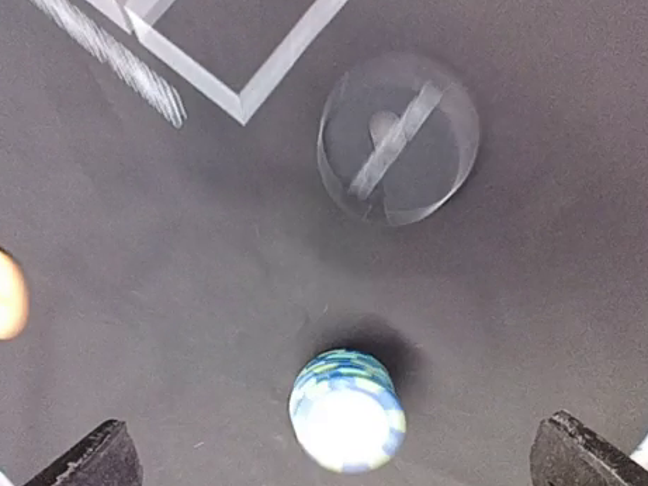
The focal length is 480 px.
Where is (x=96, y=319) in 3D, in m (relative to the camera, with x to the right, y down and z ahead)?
(-0.110, 0.039, 0.213)

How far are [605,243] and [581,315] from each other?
34 millimetres

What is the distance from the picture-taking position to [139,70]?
0.665 feet

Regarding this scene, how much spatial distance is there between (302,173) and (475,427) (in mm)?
138

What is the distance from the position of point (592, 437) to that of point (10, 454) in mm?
294

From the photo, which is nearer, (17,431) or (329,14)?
(329,14)

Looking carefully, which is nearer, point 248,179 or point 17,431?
point 248,179

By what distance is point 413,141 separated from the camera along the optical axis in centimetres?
19.3

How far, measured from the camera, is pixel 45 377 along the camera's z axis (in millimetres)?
219

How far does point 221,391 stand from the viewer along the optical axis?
210 mm

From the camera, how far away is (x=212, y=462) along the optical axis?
0.213m

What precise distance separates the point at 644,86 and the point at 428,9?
0.111 meters

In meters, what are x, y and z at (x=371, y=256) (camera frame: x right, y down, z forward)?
(0.020, 0.006, 0.200)

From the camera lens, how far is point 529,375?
19.7cm

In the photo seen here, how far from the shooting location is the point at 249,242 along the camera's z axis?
20.4cm

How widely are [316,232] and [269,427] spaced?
0.093 metres

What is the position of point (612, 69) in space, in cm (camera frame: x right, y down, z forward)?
(13.4, -7.8, 18.4)

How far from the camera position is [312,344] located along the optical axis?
0.204 m

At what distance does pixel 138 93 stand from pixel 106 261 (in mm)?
80

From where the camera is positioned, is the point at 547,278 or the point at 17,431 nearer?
the point at 547,278

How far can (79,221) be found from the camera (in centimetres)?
21.0
